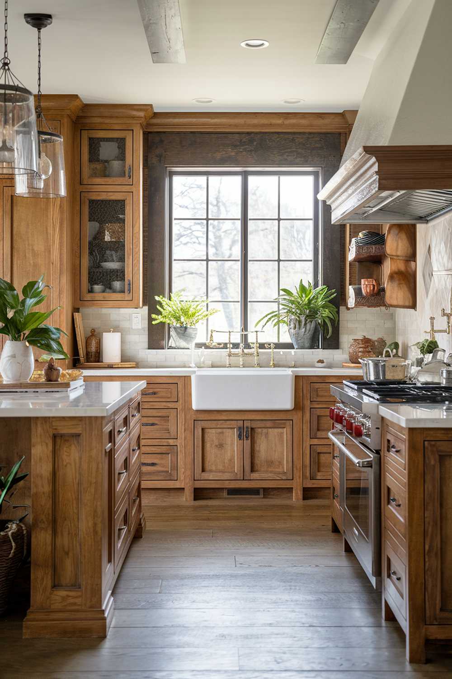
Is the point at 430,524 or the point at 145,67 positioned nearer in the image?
the point at 430,524

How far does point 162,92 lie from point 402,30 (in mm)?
2008

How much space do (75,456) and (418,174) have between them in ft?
6.36

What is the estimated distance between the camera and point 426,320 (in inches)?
177

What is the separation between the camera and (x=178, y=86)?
4715 mm

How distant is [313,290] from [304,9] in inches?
93.6

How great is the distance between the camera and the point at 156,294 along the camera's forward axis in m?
5.47

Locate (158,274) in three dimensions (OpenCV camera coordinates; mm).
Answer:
(-563, -547, 5461)

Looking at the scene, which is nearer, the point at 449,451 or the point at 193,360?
the point at 449,451

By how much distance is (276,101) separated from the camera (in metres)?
5.09

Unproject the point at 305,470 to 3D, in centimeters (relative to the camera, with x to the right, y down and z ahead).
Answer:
(60, 98, 486)

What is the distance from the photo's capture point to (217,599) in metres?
3.01

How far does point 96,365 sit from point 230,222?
166 cm

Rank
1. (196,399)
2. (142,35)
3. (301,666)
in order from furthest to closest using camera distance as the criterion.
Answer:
(196,399)
(142,35)
(301,666)

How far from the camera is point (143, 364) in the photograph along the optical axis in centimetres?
544

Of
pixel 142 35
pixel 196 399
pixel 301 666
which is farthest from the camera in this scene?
pixel 196 399

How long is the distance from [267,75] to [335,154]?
115 cm

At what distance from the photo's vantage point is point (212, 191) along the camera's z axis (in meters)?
5.57

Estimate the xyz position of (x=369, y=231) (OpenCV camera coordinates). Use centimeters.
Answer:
(110, -82, 500)

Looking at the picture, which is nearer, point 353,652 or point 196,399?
point 353,652

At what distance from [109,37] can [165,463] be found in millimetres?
2896

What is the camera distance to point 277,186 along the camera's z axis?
5.59m

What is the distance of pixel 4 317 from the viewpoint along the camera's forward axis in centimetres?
313
